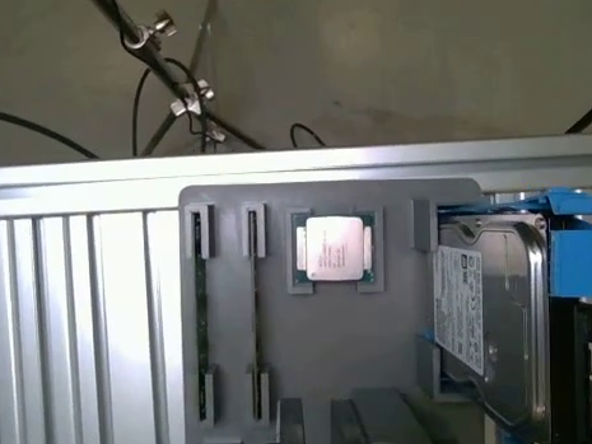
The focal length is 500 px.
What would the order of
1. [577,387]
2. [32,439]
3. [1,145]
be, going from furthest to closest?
[1,145] → [32,439] → [577,387]

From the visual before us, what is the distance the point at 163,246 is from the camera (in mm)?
348

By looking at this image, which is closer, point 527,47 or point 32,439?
point 32,439

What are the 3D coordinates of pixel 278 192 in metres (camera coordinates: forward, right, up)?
(0.343, -0.012, 0.020)

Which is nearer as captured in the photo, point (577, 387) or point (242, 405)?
point (577, 387)

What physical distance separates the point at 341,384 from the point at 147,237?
169 millimetres

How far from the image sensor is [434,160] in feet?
1.17

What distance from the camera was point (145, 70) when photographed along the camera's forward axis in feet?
3.91

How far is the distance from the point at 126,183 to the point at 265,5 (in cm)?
99.8

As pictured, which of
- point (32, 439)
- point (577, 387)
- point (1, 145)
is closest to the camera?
point (577, 387)

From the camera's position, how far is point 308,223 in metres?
0.33

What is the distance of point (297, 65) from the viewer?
121.1 cm

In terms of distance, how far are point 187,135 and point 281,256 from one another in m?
0.86

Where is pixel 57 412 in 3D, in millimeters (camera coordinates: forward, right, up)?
(341, -167, -134)

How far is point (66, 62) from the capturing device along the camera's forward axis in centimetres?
119.1

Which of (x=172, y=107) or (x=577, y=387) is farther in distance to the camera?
(x=172, y=107)

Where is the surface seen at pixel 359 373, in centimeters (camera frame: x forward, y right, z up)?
(34.6, 4.4, -10.4)

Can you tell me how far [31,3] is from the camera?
1.19 meters

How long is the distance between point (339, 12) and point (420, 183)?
99.9 centimetres

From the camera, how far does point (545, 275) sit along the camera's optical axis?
0.20 meters

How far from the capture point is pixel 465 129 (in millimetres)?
1226

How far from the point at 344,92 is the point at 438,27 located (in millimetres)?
282

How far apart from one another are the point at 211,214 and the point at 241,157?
4.7 cm
